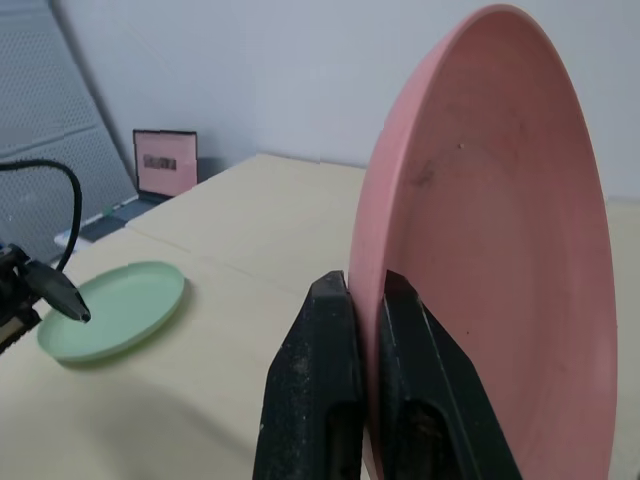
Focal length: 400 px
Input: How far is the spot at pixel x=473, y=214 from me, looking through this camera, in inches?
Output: 5.8 in
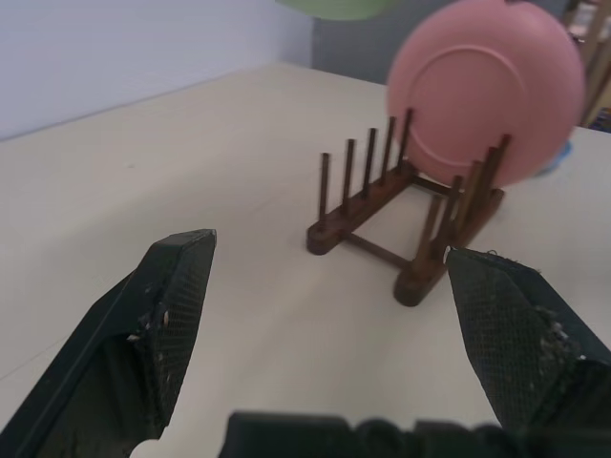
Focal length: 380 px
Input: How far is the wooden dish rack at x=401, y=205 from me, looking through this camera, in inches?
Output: 14.8 in
